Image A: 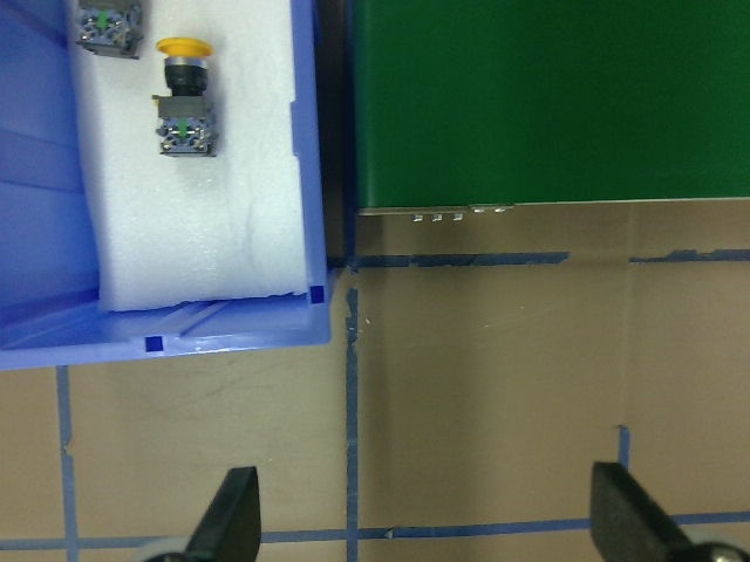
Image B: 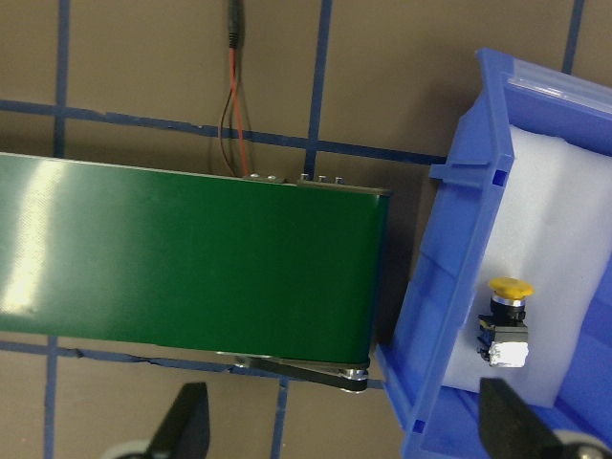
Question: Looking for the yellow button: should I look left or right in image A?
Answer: left

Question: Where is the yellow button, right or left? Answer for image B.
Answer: right

